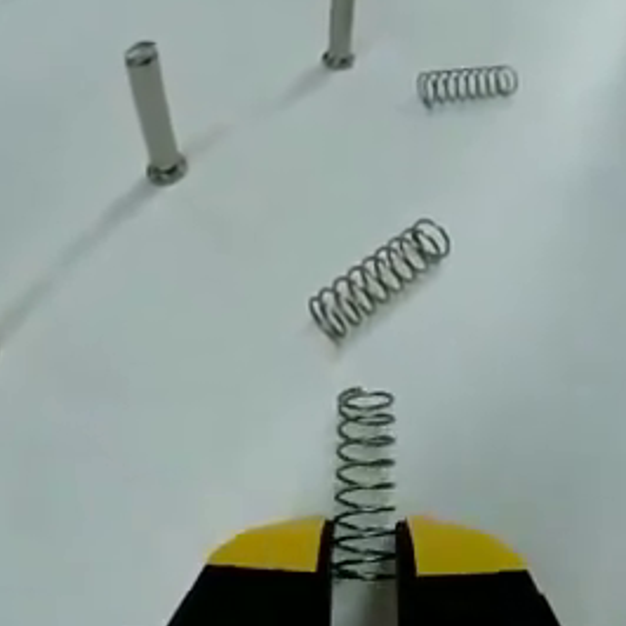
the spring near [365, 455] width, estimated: 1.6 cm
